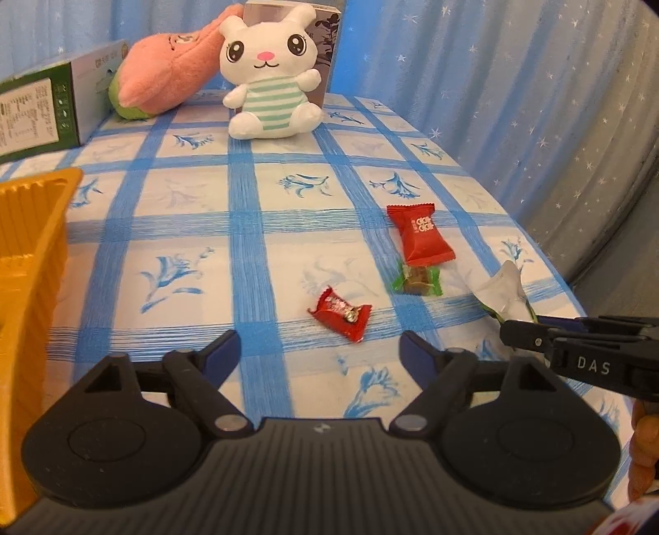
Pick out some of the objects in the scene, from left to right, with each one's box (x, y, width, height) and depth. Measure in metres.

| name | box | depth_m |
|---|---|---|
| pink plush toy | [109, 5, 134, 114] | 0.318 |
| white plush bunny | [219, 3, 104, 136] | 0.308 |
| red candy | [308, 287, 64, 55] | 0.197 |
| red candy | [387, 203, 69, 64] | 0.260 |
| green wrapped candy | [392, 263, 51, 33] | 0.236 |

